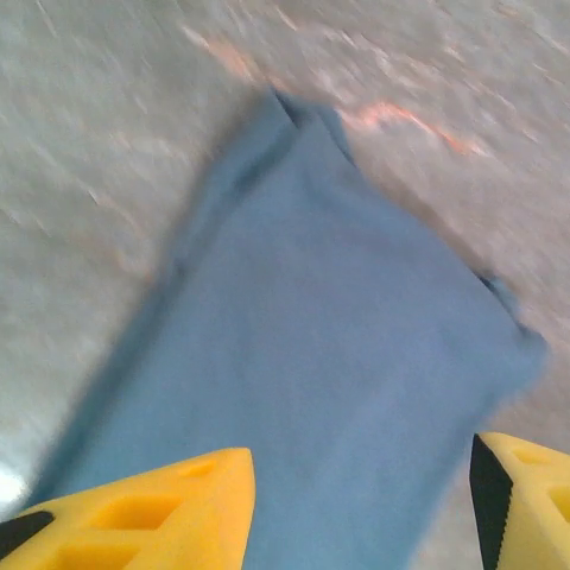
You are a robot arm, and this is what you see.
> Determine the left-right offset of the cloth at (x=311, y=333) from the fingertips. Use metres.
It comes to 0.027 m left.
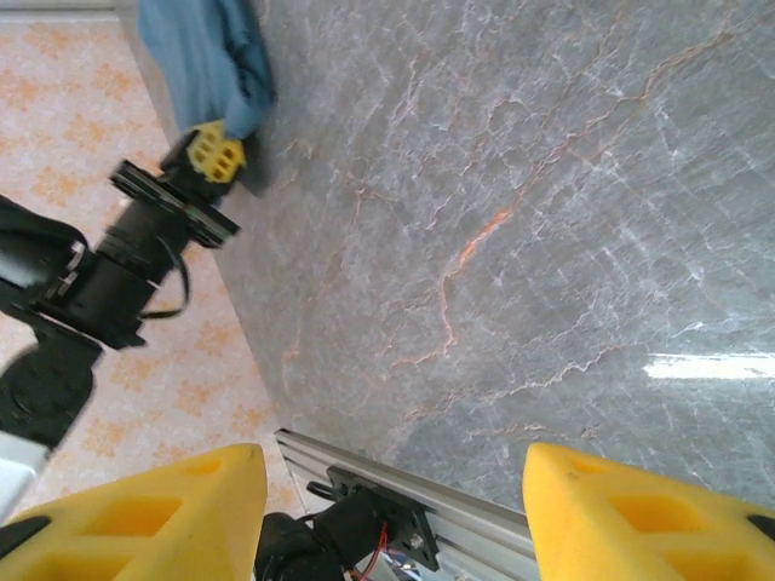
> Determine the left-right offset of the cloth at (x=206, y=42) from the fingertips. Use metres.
It comes to 0.150 m left.
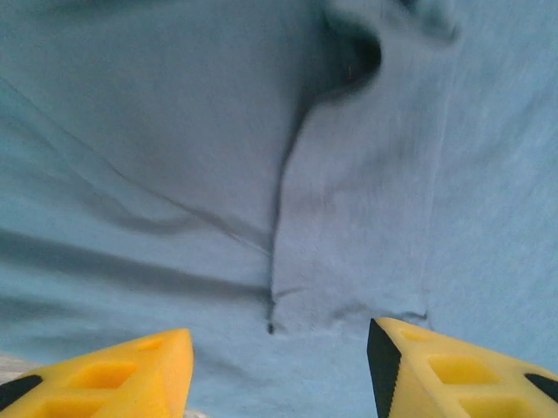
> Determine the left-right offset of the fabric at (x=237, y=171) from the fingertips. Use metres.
It comes to 0.017 m left.
